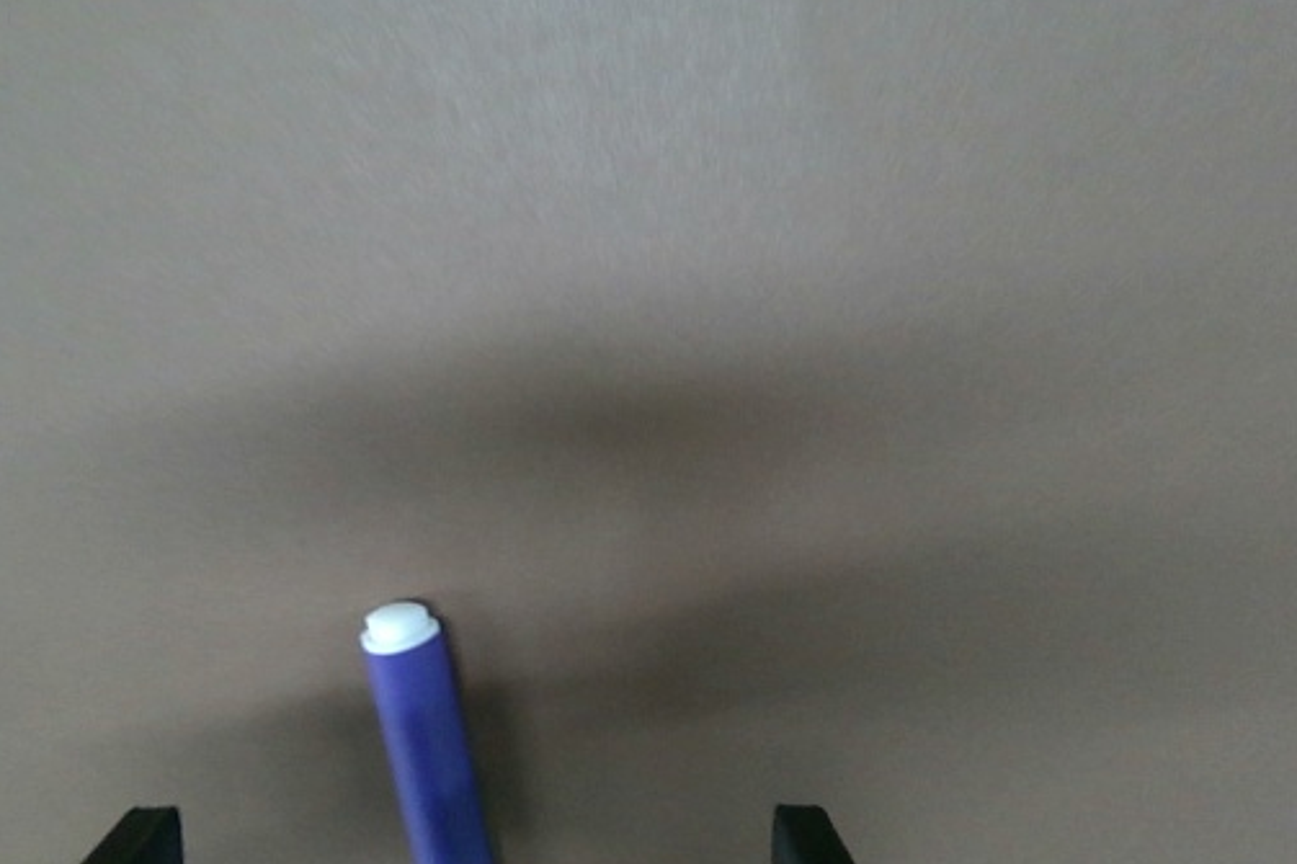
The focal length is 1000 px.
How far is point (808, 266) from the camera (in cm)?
17.6
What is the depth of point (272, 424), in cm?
18.9
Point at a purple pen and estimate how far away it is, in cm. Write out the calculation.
Location: (439, 826)
Endpoints: (411, 842), (486, 825)
Size in the image = √((486 - 411)² + (842 - 825)²) = 77 px
Physical size ≈ 1.5 cm
Distance from the camera = focal length · physical size / size in the image = 1000 · 1.5 / 77 = 19.5 cm
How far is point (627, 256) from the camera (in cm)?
17.8
